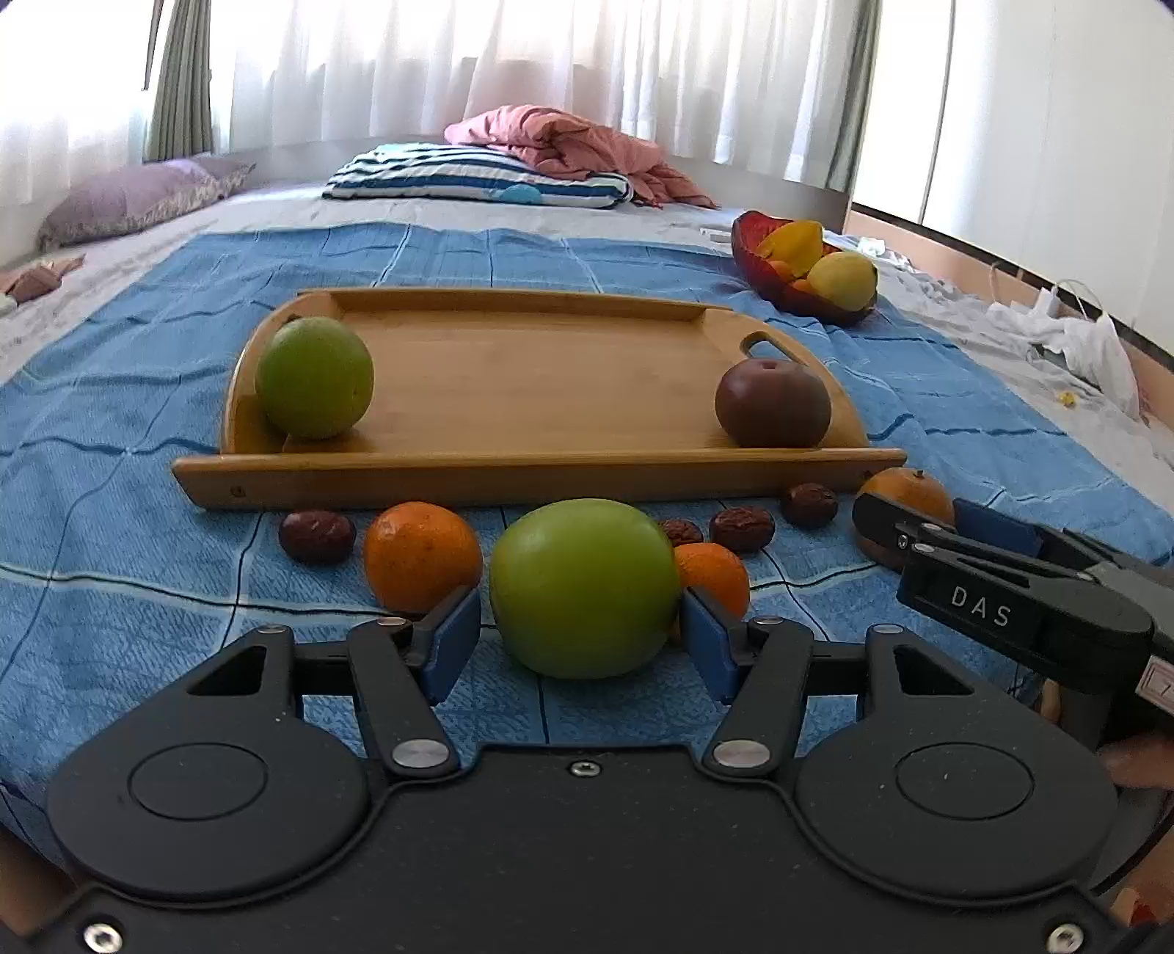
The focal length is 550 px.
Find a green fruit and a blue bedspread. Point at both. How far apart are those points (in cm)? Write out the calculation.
Green fruit: pixel (585, 584), depth ≈ 13.4 cm
Blue bedspread: pixel (124, 584), depth ≈ 15.2 cm
Gap across the image ≈ 17.9 cm
Depth gap = 15.2 - 13.4 = 1.8 cm
Total distance = √(gap across the image² + depth gap²) = √(17.9² + 1.8²) = 18.0 cm
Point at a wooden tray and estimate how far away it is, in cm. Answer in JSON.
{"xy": [503, 395], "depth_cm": 31.3}
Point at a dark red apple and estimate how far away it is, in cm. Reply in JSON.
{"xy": [768, 402], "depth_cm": 27.5}
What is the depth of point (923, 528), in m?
0.170
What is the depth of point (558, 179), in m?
1.111
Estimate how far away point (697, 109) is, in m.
1.524
